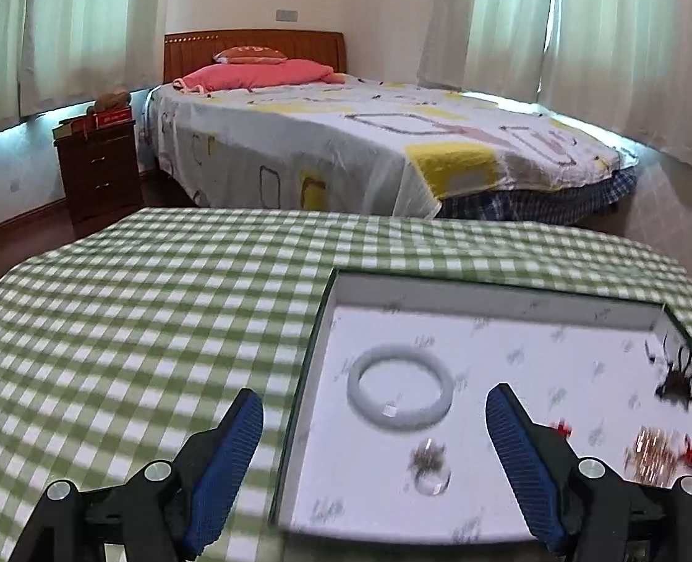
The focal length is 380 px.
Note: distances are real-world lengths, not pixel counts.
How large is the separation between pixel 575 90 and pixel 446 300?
5.420ft

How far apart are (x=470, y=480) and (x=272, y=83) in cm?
204.6

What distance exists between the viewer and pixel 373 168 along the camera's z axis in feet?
1.91

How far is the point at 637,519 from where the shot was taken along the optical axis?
5.0cm

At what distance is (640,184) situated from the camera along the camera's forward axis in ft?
4.23

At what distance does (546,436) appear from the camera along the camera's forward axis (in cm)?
7.9

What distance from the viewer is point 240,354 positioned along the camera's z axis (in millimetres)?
265

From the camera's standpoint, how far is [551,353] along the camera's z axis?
0.27 meters

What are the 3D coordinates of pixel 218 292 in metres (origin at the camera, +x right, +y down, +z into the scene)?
(-0.115, 0.009, 0.330)

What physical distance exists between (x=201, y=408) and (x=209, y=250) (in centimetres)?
20.9

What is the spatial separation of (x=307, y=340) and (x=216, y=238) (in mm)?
198

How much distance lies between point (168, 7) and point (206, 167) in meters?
1.55

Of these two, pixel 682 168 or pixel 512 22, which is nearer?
pixel 682 168

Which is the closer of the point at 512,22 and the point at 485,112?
the point at 485,112

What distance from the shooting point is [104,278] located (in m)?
0.34

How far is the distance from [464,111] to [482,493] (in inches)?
49.02

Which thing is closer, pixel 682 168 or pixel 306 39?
pixel 682 168

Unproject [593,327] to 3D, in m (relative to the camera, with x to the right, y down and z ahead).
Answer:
(0.229, 0.041, 0.296)

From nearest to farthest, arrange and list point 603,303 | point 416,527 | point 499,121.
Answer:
point 416,527 → point 603,303 → point 499,121

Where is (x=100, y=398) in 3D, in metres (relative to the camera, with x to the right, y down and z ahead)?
(-0.174, 0.079, 0.217)

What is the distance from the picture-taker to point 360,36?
236.1 cm

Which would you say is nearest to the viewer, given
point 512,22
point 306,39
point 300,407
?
point 300,407

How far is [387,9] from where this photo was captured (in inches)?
82.25
